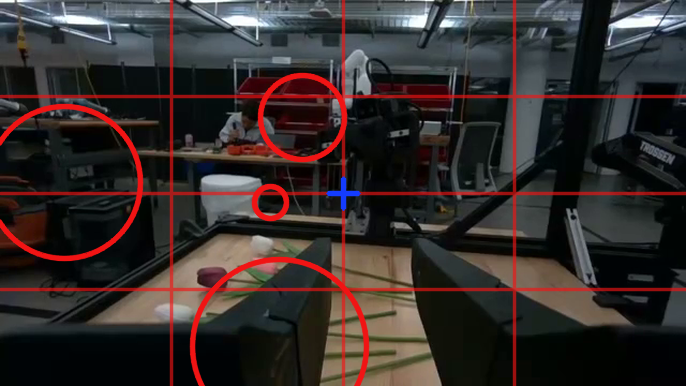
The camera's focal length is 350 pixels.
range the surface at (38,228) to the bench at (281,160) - 5 ft.
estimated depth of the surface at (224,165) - 10 ft.
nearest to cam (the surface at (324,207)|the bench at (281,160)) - The bench at (281,160).
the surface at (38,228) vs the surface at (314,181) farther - The surface at (314,181).
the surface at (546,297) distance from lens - 2 ft.
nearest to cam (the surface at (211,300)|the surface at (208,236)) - The surface at (211,300).
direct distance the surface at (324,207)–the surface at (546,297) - 10 ft.
